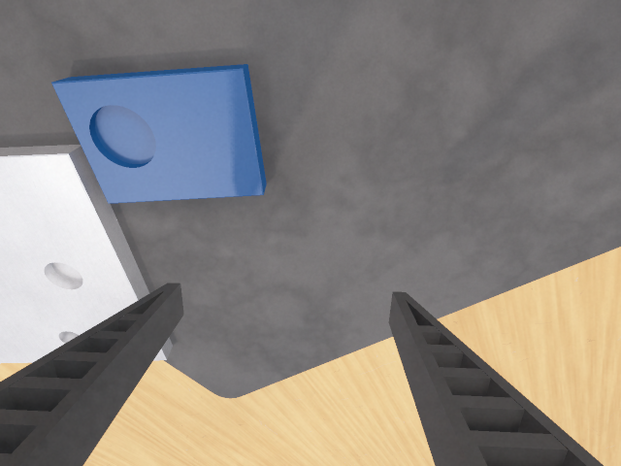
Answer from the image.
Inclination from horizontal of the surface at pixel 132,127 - 0 deg
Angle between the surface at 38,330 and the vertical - 90 deg
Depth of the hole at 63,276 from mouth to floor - 6 mm
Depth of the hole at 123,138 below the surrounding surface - 4 mm
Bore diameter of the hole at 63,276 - 19 mm
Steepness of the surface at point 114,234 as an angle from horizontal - 90 deg
